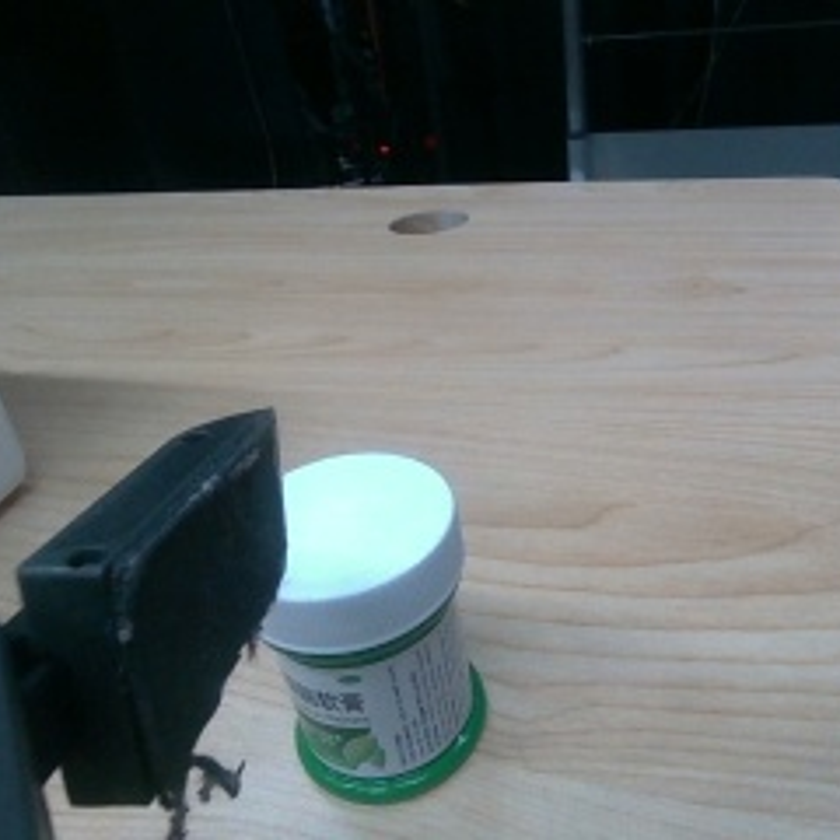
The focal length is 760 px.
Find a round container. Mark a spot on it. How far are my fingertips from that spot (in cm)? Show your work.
Where the fingertips would meet: at (569, 463), depth ≈ 11.2 cm
Round container: at (365, 638), depth ≈ 12.2 cm
Forward = object depth - fingertip depth = 12.2 - 11.2 = 1.0 cm
Right of the fingertips ≈ -3.2 cm
Down from the fingertips ≈ 2.9 cm
Total distance = √(forward² + right² + down²) = √(1.0² + (-3.2)² + 2.9²) = 4.4 cm
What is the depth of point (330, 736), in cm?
13.7
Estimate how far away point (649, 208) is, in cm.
45.1
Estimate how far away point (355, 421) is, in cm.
26.8
